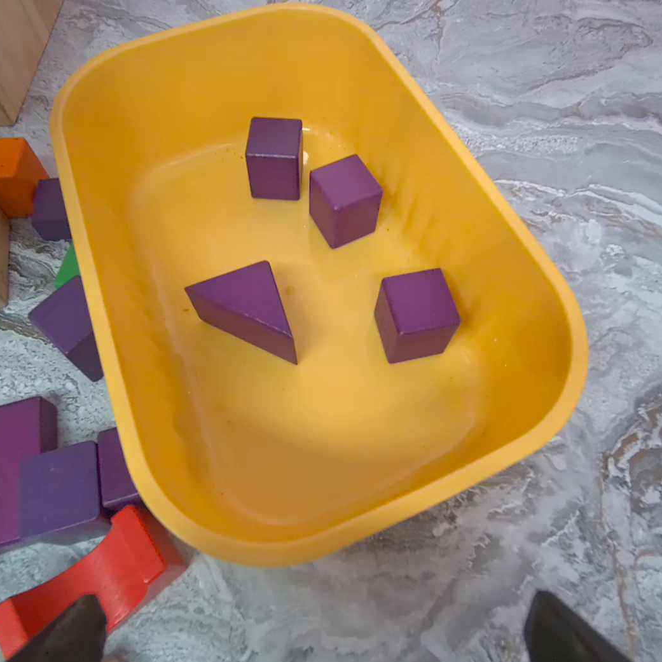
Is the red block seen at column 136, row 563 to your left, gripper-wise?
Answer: yes
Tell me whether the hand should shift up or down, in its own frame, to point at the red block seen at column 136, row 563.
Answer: down
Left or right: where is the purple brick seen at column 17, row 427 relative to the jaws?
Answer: left
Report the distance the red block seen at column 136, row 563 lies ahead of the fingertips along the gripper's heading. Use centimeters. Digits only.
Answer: 4.9
